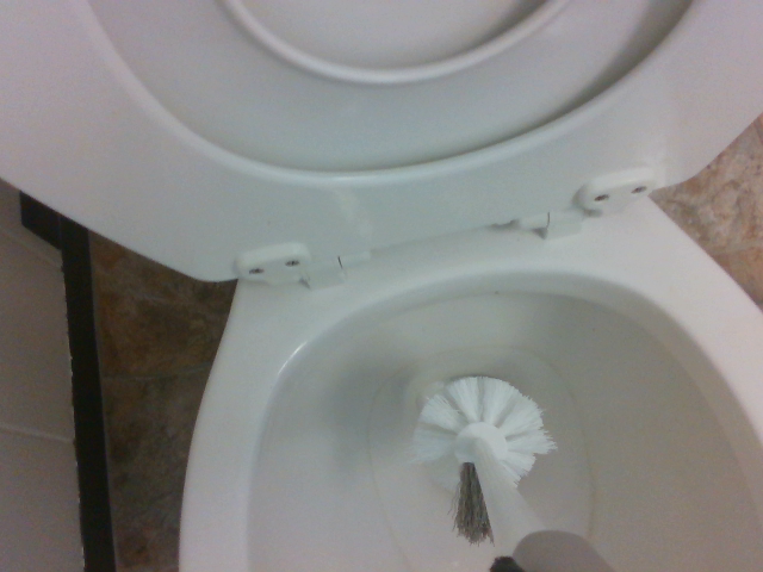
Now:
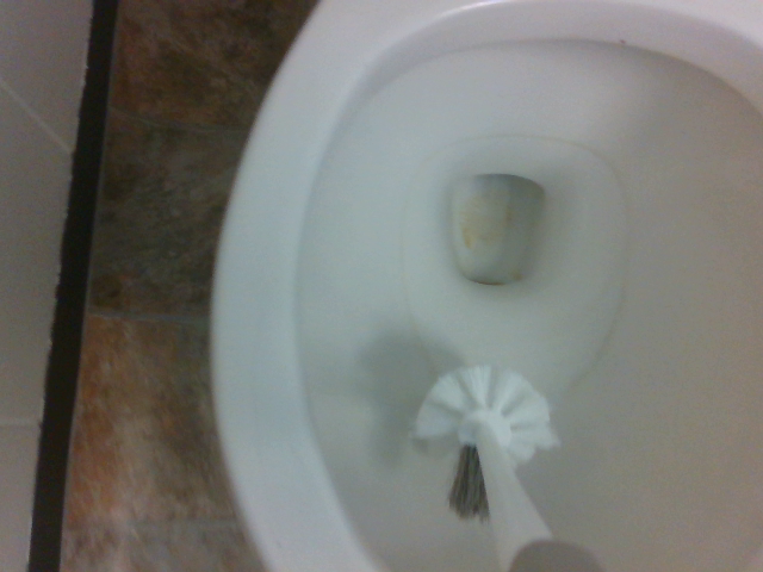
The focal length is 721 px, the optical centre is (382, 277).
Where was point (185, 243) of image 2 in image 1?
hidden
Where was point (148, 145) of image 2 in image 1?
[145, 399]
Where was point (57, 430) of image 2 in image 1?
out of view
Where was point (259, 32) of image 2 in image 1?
hidden
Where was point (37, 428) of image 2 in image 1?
out of view
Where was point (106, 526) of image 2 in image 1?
out of view
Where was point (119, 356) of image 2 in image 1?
out of view
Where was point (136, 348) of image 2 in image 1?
out of view
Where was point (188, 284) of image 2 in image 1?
hidden
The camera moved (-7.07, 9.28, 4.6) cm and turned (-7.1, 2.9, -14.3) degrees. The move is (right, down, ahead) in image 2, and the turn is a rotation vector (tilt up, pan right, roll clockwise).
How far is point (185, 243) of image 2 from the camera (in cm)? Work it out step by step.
In image 1: hidden, so can't triangulate
Depth: about 69.7 cm
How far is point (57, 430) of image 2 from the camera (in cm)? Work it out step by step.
In image 1: out of view, so can't triangulate
Depth: about 66.6 cm
